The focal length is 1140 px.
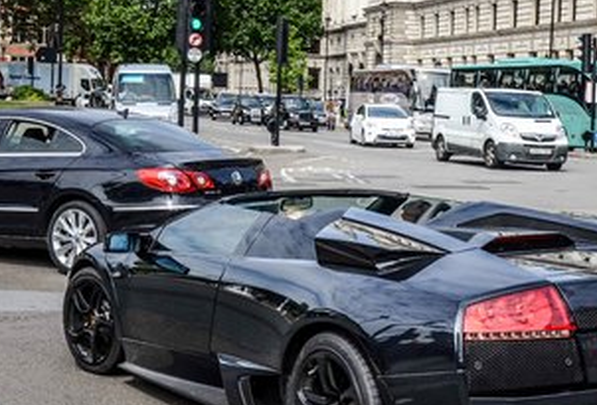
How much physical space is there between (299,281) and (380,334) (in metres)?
0.66

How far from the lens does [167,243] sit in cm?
611

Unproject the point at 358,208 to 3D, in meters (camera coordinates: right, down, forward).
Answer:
(0.30, 0.03, 5.58)

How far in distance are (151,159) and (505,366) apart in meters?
6.46

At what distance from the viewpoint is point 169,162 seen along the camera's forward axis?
10251mm

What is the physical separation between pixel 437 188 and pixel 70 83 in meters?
55.2

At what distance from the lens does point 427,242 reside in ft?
15.9

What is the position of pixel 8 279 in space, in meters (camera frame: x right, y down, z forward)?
(-2.53, 0.68, 10.36)

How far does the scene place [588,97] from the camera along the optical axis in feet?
133

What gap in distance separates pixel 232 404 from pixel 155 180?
16.3 feet

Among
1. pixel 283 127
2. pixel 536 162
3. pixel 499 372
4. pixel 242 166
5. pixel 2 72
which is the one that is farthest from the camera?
pixel 2 72

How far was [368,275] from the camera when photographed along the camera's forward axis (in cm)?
477

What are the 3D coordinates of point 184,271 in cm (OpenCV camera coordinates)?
(-56, 34, 580)

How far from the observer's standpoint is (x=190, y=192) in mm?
10127

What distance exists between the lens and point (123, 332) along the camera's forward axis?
6385 millimetres

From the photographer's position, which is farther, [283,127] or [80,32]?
[80,32]

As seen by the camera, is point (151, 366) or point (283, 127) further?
point (283, 127)

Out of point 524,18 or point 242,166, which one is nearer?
point 242,166

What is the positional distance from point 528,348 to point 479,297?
271 millimetres

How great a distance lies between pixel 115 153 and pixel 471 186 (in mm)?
12783

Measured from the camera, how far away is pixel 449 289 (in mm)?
4468

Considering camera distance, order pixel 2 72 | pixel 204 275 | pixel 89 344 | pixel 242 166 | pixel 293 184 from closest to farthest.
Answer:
pixel 204 275, pixel 89 344, pixel 242 166, pixel 293 184, pixel 2 72

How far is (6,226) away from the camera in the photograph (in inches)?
429
